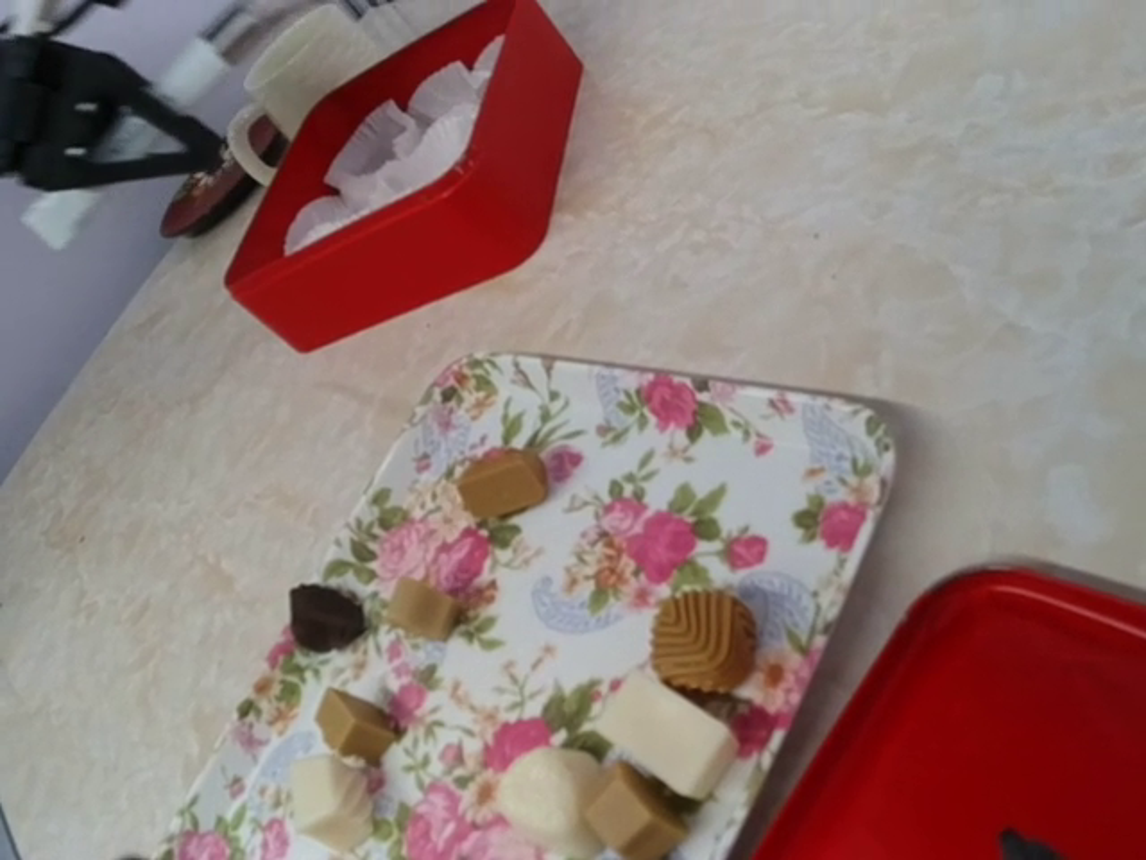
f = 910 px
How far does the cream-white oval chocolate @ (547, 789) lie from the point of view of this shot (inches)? I'd say 9.5 inches.
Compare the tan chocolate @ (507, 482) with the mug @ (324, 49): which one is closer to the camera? The tan chocolate is closer to the camera.
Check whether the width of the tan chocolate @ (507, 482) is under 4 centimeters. yes
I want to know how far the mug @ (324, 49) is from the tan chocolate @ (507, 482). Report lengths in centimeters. It's about 42.0 centimeters.
